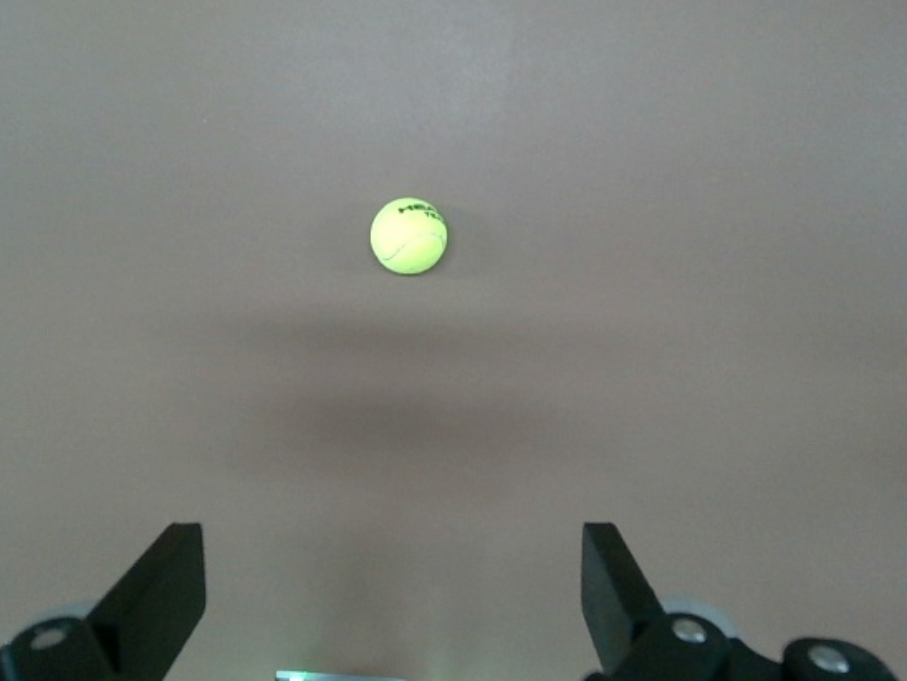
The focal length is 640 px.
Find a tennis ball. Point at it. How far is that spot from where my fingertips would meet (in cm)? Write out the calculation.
Where the fingertips would meet: pixel (395, 533), depth ~ 16.4 cm
Tennis ball: pixel (409, 236), depth ~ 53.2 cm
Forward = object depth - fingertip depth = 53.2 - 16.4 = 36.8 cm
Right of the fingertips ~ -1.1 cm
Down from the fingertips ~ -10.7 cm
Straight-line distance = sqrt(forward**2 + right**2 + down**2) = sqrt(36.8**2 + (-1.1)**2 + (-10.7)**2) = 38.3 cm
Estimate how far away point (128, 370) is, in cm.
61.3
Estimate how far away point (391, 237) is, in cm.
53.6
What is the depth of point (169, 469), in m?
0.632
